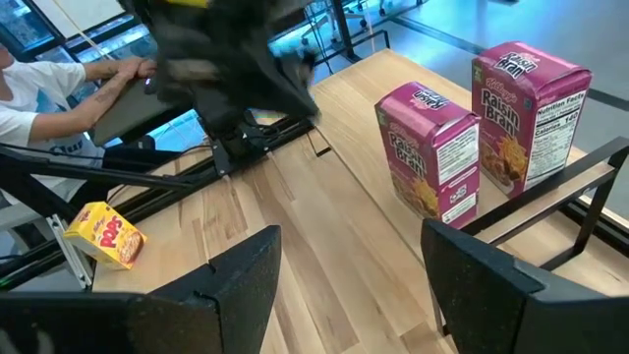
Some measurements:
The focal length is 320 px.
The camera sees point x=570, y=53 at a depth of 76 in.
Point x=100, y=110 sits 40 in from the camera.
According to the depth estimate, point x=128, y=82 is 44 in from the camera.
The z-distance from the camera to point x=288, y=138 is 29 in.
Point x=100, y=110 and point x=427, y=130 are 45 in apart.
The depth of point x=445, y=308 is 3 in.
